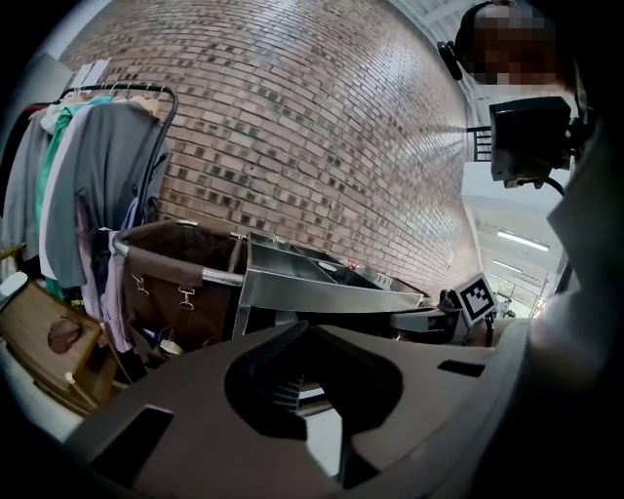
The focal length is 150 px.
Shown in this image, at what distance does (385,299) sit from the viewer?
44.5 cm

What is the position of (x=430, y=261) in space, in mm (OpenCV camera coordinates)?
(1641, 204, 1642)

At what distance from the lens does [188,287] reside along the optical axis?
8.66 inches

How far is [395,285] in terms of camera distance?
2.256 feet

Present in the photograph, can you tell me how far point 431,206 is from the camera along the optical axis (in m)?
1.32

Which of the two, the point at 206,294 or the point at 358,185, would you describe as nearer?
the point at 206,294

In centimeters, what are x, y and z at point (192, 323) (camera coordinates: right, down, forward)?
(-25.1, 16.7, 24.9)

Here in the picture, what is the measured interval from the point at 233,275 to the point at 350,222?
2.700 feet

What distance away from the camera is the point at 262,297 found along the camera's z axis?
0.27 metres

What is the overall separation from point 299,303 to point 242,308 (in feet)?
0.40

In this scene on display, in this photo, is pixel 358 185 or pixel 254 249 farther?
pixel 358 185

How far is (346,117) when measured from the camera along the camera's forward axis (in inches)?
28.56

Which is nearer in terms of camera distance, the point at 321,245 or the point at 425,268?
the point at 321,245

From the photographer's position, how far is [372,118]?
30.98 inches

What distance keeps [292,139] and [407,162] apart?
0.99 meters

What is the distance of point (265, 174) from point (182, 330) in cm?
69.8

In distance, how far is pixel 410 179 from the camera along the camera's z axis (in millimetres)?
1074
